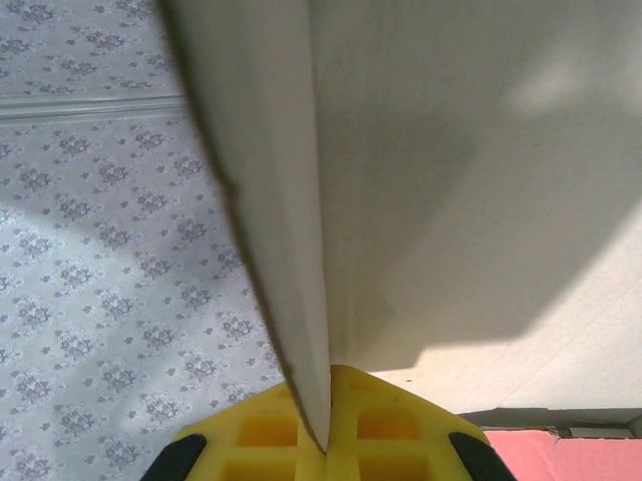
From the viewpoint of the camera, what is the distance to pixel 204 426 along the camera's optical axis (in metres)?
0.067

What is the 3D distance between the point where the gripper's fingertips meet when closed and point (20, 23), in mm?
666

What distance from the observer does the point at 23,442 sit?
59.7cm

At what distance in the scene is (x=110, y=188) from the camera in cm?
68.1

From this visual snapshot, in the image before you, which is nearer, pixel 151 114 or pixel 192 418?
pixel 192 418

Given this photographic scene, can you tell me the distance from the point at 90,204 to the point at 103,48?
256 mm

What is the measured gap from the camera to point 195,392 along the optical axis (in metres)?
0.632

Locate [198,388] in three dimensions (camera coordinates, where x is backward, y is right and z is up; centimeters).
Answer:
(-63.3, -20.2, -24.0)

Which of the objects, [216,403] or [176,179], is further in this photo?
[176,179]

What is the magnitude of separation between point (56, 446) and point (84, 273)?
270 millimetres

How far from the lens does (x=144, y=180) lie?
68.8 cm

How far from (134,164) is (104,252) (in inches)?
6.35

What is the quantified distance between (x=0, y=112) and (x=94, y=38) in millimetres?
267

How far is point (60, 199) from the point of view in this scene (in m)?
0.670

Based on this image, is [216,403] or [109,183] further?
[109,183]

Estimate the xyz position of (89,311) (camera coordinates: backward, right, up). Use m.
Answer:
(-0.641, -0.384, -0.116)

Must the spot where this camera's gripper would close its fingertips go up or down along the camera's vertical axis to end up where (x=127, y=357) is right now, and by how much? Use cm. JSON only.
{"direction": "down", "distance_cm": 15.4}

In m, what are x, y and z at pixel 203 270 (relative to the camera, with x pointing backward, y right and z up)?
(-0.669, -0.204, -0.050)

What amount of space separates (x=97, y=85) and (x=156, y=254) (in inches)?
11.90

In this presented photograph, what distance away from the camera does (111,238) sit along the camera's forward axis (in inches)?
26.20

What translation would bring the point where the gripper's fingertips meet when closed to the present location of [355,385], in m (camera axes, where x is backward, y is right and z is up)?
(0.011, 0.006, 0.005)

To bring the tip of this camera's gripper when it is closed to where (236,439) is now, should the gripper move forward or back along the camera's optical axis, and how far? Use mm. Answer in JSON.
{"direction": "back", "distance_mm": 28}

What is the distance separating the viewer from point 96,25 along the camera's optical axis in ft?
1.746

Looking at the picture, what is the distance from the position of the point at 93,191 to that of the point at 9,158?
0.516ft

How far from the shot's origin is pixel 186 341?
0.646m
